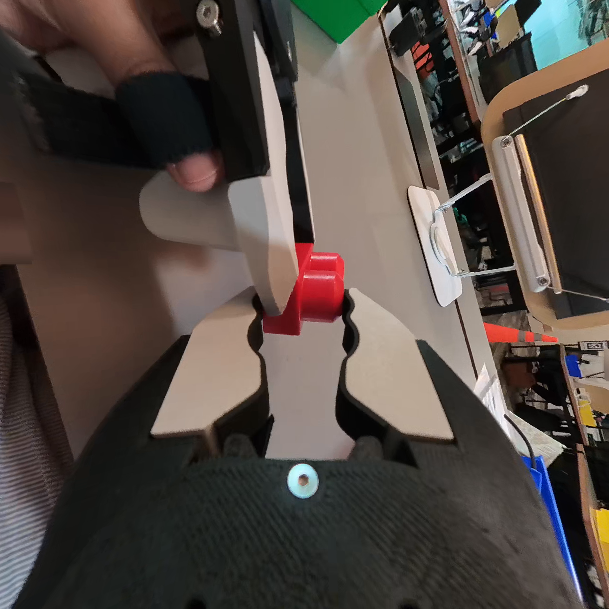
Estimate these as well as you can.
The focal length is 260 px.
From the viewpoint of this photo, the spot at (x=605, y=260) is 0.321 m away.
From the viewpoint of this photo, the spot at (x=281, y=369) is 0.199 m away.
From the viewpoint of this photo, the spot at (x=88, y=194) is 0.135 m away.
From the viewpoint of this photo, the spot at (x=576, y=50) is 3.823 m away.
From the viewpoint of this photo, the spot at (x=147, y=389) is 0.073 m away.
